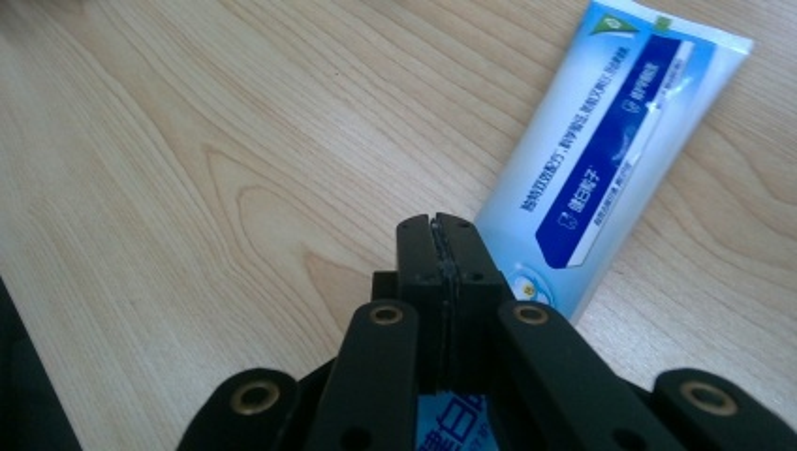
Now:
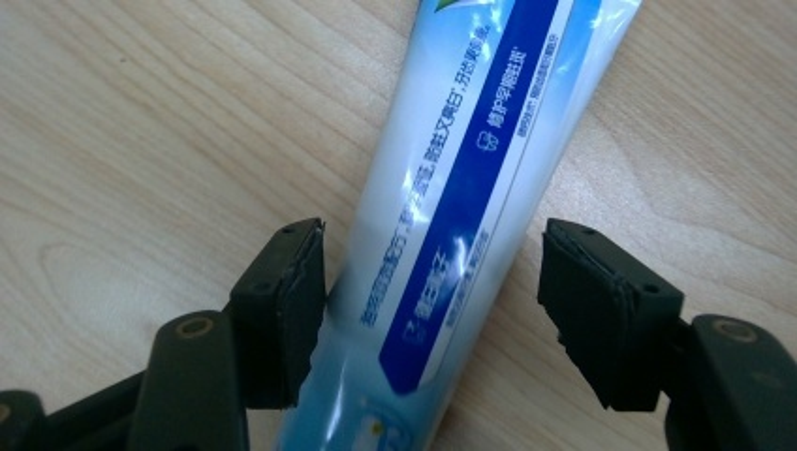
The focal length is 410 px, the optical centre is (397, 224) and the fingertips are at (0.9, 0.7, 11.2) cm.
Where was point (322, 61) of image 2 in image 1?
[483, 79]
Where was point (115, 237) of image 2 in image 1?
[301, 185]
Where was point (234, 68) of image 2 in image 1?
[415, 81]
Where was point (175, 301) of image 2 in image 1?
[335, 236]
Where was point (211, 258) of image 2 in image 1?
[374, 206]
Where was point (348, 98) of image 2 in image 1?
[498, 104]
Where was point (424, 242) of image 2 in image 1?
[578, 162]
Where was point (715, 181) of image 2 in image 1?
out of view
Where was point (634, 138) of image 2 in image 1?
[746, 140]
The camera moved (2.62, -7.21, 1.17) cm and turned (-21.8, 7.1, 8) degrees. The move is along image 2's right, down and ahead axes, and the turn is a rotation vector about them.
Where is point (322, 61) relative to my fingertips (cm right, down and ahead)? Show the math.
In image 1: (483, 79)
Lens distortion: small
Corrected for the turn = (483, 79) rotated by (21.8, -7.1, -8) degrees = (407, -141)
Parallax in y = -141 - 61 = -202 px
Pixels from centre = -141 - 224 = -365 px
Depth = (focal length * move down - pixels from centre * move ahead) / parallax = (410 * (-7.21) - (-365) * 1.17) / (-202) = (-2956.1 - (-427.05)) / (-202) = -2529.05 / (-202) = 12.5 cm
Right of the camera = (x - centre x) * depth / focal length = (322 - 397) * 12.5 / 410 = -2.3 cm
Down from the camera = (y - centre y) * depth / focal length = (61 - 224) * 12.5 / 410 = -5.0 cm
Offset = (right, down, depth) - fingertips = (-2.3, -5.0, 12.5) - (0.9, 0.7, 11.2) = (-3.2, -5.7, 1.3) cm
Between the fingers? no
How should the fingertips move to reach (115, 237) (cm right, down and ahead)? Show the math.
In image 1: (301, 185)
Lens distortion: small
Corrected for the turn = (301, 185) rotated by (21.8, -7.1, -8) degrees = (213, 29)
Parallax in y = 29 - 237 = -208 px
Pixels from centre = 29 - 224 = -195 px
Depth = (focal length * move down - pixels from centre * move ahead) / parallax = (410 * (-7.21) - (-195) * 1.17) / (-208) = (-2956.1 - (-228.15)) / (-208) = -2727.95 / (-208) = 13.1 cm
Right of the camera = (x - centre x) * depth / focal length = (115 - 397) * 13.1 / 410 = -9.0 cm
Down from the camera = (y - centre y) * depth / focal length = (237 - 224) * 13.1 / 410 = 0.4 cm
Offset = (right, down, depth) - fingertips = (-9.0, 0.4, 13.1) - (0.9, 0.7, 11.2) = (-9.9, -0.3, 1.9) cm
Between the fingers? no
